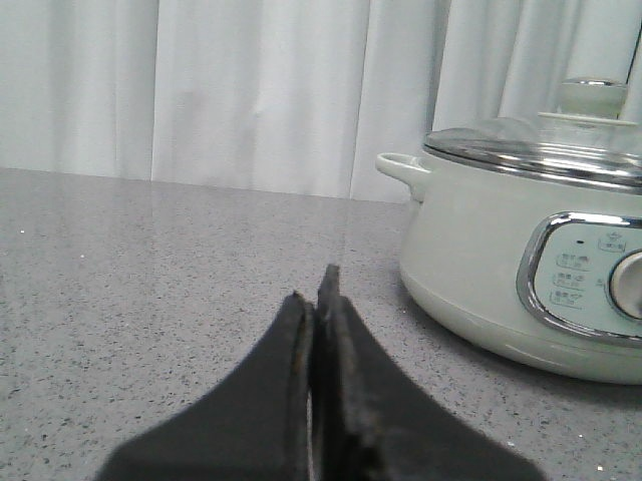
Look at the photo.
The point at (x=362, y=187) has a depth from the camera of 79.7 centimeters.
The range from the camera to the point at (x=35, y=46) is 71.9 centimeters.
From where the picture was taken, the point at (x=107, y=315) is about 35.6 centimeters away.
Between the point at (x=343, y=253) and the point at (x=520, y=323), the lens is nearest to the point at (x=520, y=323).
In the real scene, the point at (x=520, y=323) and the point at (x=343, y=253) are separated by 24.8 centimeters, point to point.
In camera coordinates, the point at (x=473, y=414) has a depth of 27.9 centimeters.
